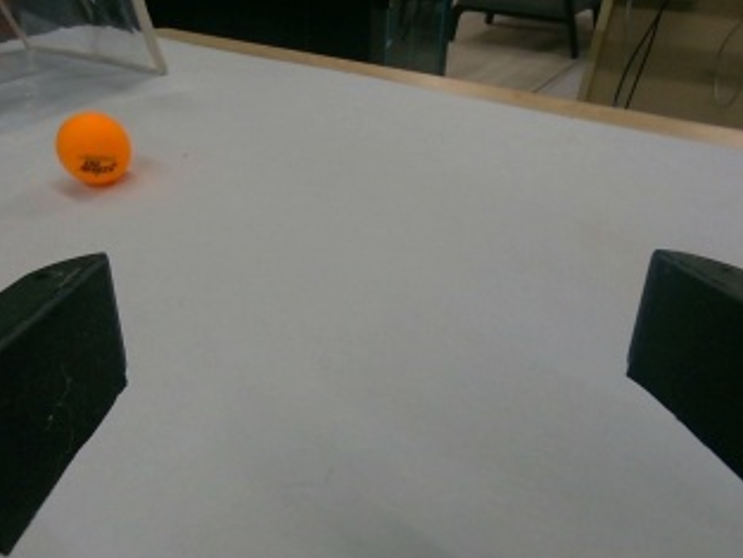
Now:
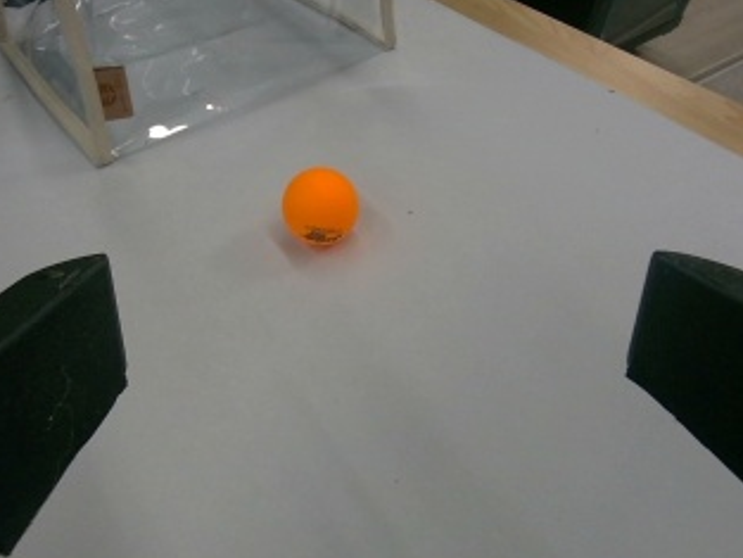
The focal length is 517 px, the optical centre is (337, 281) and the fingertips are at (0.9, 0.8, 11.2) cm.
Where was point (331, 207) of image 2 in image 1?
[102, 138]
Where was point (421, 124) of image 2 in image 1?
[193, 109]
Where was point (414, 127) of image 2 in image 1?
[187, 111]
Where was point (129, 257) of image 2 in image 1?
out of view
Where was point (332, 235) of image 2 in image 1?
[107, 163]
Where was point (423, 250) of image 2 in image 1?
[198, 173]
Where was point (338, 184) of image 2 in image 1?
[107, 122]
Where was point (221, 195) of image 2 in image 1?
[3, 173]
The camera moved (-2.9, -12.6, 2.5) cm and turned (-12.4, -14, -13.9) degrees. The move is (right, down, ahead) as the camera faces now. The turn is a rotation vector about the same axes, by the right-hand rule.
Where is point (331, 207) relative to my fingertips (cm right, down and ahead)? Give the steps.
Same point in image 1: (102, 138)
Lens distortion: small
Without the rotation = (102, 138) rotated by (12.4, 14, 13.9) degrees = (281, -17)
Parallax in y = -17 − 207 = -224 px
Pixels from centre = -17 − 281 = -298 px
Depth = (focal length × move down − pixels from centre × move ahead) ÷ parallax = (517 × (-12.6) − (-298) × 2.5) ÷ (-224) = (-6514.2 − (-745)) ÷ (-224) = -5769.2 ÷ (-224) = 25.8 cm
Right of the camera = (x − centre x) × depth ÷ focal length = (331 − 337) × 25.8 ÷ 517 = -0.3 cm
Down from the camera = (y − centre y) × depth ÷ focal length = (207 − 281) × 25.8 ÷ 517 = -3.7 cm
From the fingertips = (right, down, depth) − fingertips = (-0.3, -3.7, 25.8) − (0.9, 0.8, 11.2) = (-1.2, -4.5, 14.6) cm
Is that point where the fingertips would close? no
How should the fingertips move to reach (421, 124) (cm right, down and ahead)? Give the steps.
Same point in image 1: (193, 109)
Lens distortion: small
Without the rotation = (193, 109) rotated by (12.4, 14, 13.9) degrees = (377, -37)
Parallax in y = -37 − 124 = -161 px
Pixels from centre = -37 − 281 = -318 px
Depth = (focal length × move down − pixels from centre × move ahead) ÷ parallax = (517 × (-12.6) − (-318) × 2.5) ÷ (-161) = (-6514.2 − (-795)) ÷ (-161) = -5719.2 ÷ (-161) = 35.5 cm
Right of the camera = (x − centre x) × depth ÷ focal length = (421 − 337) × 35.5 ÷ 517 = 5.8 cm
Down from the camera = (y − centre y) × depth ÷ focal length = (124 − 281) × 35.5 ÷ 517 = -10.8 cm
From the fingertips = (right, down, depth) − fingertips = (5.8, -10.8, 35.5) − (0.9, 0.8, 11.2) = (4.9, -11.6, 24.3) cm
Is that point where the fingertips would close? no
